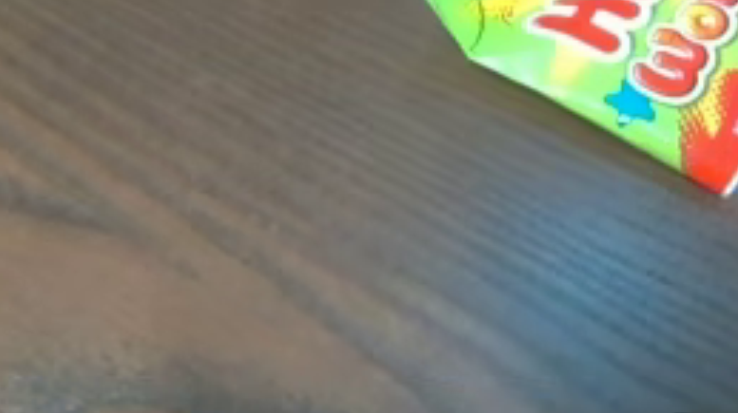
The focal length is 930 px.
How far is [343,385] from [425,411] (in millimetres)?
18

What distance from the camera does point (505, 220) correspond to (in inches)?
9.39

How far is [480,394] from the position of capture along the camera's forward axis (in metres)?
0.214

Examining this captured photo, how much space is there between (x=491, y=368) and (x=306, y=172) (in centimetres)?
6.5

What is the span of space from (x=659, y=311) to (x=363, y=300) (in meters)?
0.068

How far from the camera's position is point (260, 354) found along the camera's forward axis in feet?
0.692

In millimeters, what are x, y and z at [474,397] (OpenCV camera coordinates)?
(22, 42, 214)

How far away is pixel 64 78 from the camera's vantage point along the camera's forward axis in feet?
0.797

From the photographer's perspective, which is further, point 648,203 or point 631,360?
point 648,203

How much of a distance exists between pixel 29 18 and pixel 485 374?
0.156 meters

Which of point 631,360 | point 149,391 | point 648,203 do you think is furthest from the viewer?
point 648,203

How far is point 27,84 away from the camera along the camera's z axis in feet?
0.787

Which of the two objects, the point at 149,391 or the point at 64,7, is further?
the point at 64,7

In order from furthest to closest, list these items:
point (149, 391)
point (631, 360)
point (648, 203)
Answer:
point (648, 203) > point (631, 360) > point (149, 391)

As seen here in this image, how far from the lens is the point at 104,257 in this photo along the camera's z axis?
0.712ft

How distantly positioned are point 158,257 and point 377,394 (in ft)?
0.196

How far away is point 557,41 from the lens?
254 millimetres

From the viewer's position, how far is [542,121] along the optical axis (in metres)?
0.256

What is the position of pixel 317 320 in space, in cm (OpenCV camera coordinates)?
(-1.3, 2.6, 21.7)

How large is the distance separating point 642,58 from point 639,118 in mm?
17

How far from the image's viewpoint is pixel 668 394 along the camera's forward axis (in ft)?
0.724

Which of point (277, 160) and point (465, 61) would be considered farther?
point (465, 61)

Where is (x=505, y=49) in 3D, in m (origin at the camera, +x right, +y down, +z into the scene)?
(0.035, -0.042, 0.255)
